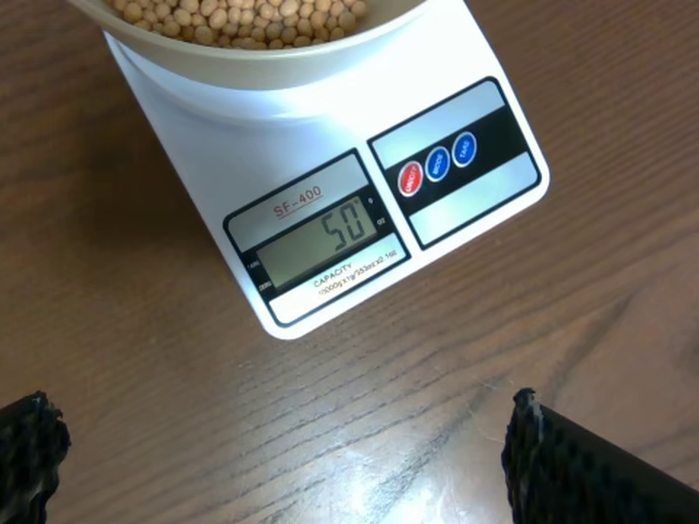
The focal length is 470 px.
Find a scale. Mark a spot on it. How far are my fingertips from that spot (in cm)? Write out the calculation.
Where the fingertips would meet: pixel (284, 430), depth ≈ 9.5 cm
Scale: pixel (351, 172), depth ≈ 21.3 cm
Ahead = object depth - fingertip depth = 21.3 - 9.5 = 11.8 cm
Right of the fingertips ≈ 2.9 cm
Down from the fingertips ≈ -7.4 cm
Straight-line distance = sqrt(ahead^2 + right^2 + down^2) = sqrt(11.8^2 + 2.9^2 + (-7.4)^2) = 14.2 cm
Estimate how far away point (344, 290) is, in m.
0.216
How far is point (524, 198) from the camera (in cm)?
22.1
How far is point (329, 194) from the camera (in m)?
0.212
